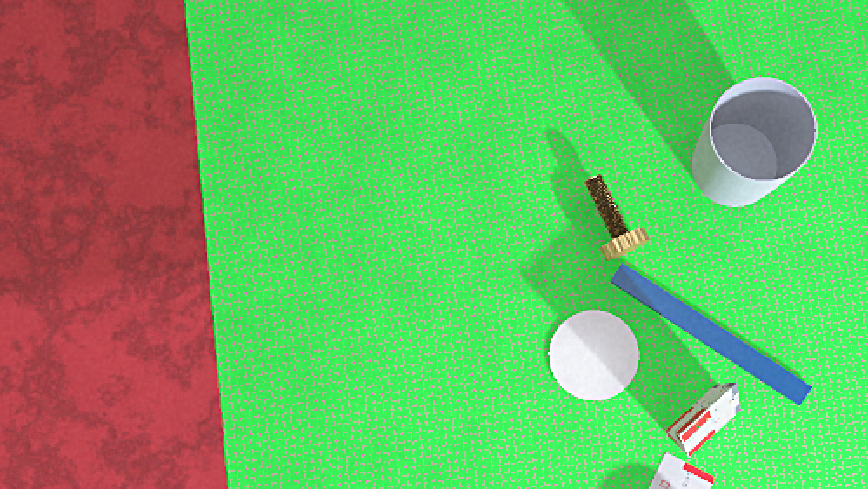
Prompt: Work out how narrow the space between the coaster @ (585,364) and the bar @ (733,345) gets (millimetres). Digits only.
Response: 26

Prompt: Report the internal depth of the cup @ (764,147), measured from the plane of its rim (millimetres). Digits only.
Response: 125

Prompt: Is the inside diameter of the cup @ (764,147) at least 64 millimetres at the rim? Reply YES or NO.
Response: YES.

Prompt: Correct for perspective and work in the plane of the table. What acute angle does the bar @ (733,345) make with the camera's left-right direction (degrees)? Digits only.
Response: 34

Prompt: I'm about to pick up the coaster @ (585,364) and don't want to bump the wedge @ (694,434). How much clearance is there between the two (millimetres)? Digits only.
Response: 58

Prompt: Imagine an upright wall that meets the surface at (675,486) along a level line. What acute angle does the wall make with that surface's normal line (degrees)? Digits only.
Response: 0

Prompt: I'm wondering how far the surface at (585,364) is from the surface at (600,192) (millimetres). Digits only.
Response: 170

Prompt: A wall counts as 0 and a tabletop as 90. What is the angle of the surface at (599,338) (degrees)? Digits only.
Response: 90

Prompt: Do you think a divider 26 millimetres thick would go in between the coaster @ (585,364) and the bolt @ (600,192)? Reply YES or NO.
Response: YES.

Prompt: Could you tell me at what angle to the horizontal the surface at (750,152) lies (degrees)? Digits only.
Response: 0

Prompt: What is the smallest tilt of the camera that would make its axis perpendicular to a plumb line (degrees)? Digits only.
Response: 79

